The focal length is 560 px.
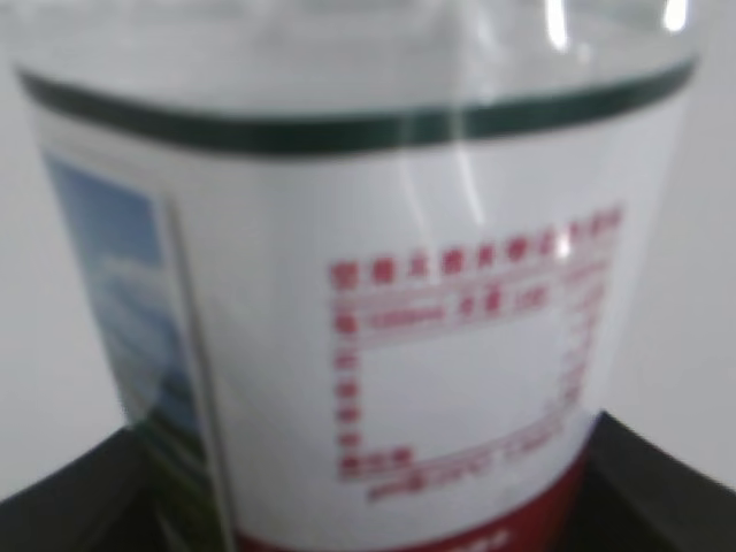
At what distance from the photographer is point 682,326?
308mm

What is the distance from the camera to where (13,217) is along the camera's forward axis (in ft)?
1.159

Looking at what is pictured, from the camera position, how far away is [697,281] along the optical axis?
0.309m

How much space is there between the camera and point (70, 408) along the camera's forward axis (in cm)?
35.3

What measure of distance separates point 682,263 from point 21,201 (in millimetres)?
391

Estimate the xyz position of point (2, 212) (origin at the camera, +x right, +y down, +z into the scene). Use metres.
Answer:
(-0.228, -0.027, 0.354)

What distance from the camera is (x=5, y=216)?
354mm

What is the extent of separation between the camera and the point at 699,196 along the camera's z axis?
12.00 inches

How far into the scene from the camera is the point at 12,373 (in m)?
0.354

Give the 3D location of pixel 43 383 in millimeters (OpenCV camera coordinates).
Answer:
(-203, 80, 354)

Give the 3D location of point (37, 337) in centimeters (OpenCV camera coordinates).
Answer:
(-20.8, 5.2, 35.6)

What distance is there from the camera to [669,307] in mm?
310

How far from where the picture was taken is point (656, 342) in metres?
0.312
